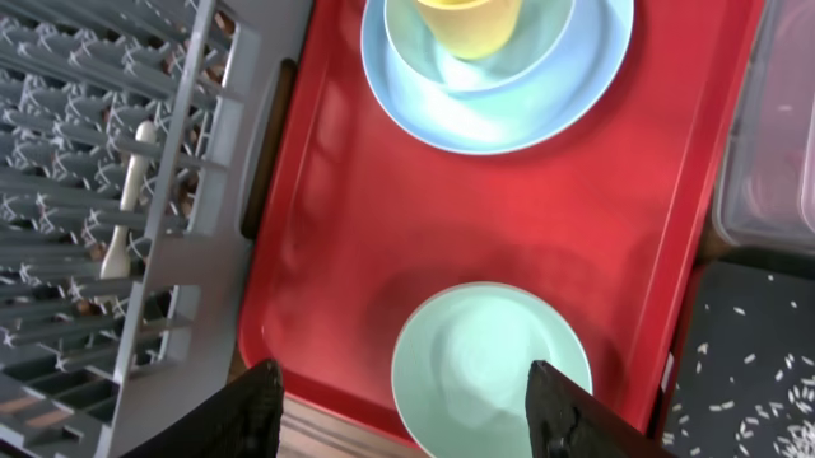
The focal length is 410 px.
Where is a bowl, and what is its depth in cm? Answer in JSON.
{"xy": [481, 330], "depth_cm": 29.1}
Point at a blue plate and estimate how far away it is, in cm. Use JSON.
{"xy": [493, 122], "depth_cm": 29.6}
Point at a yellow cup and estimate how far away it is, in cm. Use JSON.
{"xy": [471, 24], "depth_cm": 24.7}
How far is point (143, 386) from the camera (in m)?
0.274
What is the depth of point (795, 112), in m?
0.256
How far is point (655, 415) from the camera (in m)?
0.267
